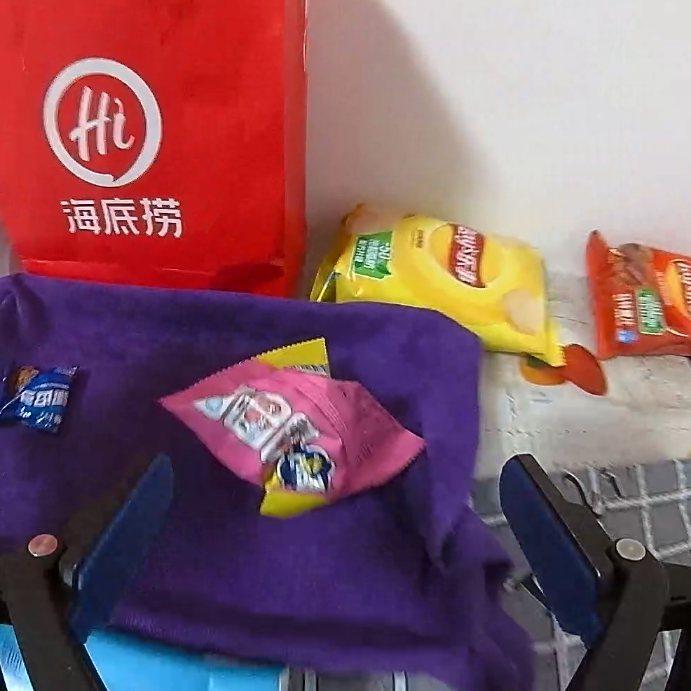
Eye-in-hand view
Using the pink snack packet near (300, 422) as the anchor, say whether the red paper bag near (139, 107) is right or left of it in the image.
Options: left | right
left
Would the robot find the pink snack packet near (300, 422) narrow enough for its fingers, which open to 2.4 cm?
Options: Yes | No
No
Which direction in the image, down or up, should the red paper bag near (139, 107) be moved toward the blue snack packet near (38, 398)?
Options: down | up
down
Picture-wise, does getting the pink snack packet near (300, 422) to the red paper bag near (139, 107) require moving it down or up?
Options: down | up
up
